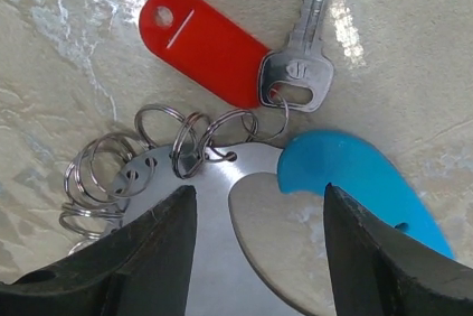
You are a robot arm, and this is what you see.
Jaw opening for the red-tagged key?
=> around 0.8 inches
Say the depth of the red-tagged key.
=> around 5.3 inches
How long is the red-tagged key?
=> around 1.6 inches
